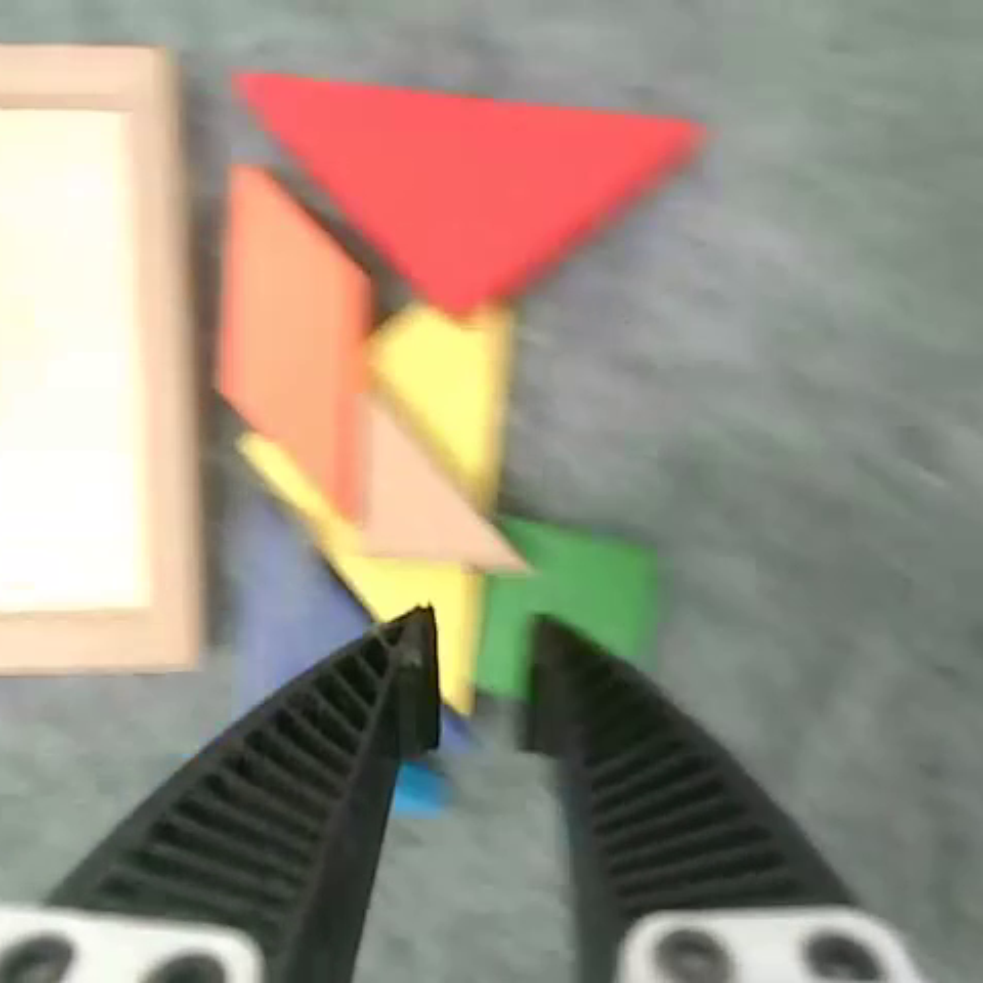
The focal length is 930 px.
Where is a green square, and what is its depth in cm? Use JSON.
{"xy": [590, 582], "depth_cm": 19.1}
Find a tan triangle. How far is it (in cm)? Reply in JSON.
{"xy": [418, 517], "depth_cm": 18.7}
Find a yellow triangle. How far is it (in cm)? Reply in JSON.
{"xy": [441, 367], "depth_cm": 18.9}
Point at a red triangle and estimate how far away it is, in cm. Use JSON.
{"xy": [474, 189], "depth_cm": 18.4}
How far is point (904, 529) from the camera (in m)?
0.198
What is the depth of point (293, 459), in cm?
18.9
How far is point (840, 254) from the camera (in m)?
0.195
